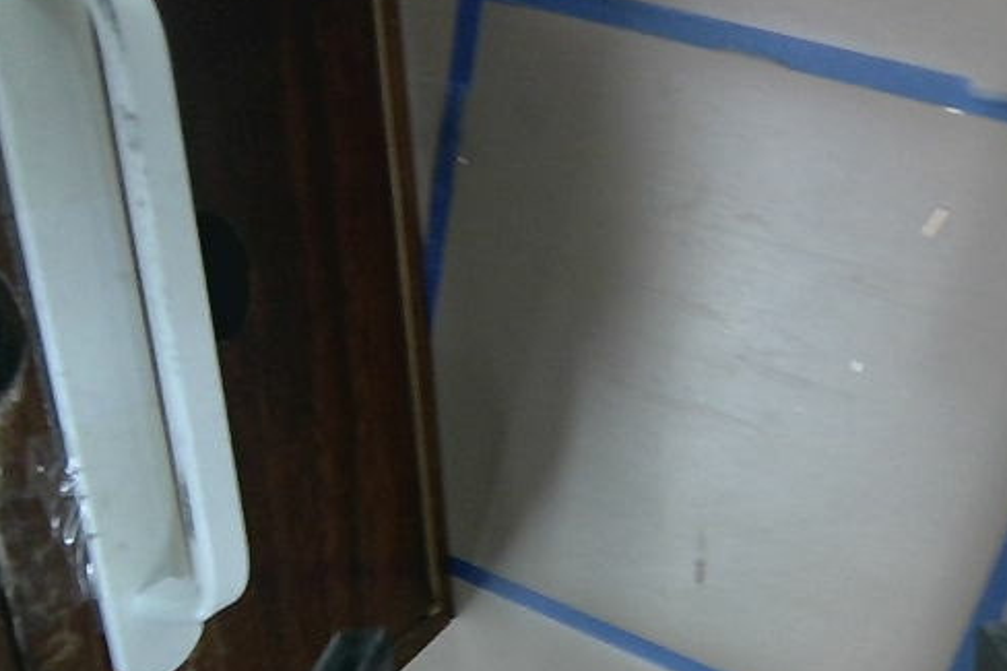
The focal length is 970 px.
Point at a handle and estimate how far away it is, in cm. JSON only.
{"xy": [116, 335], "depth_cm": 24.1}
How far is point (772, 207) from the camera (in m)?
0.328
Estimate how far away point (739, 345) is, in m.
0.347
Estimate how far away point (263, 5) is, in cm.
29.3
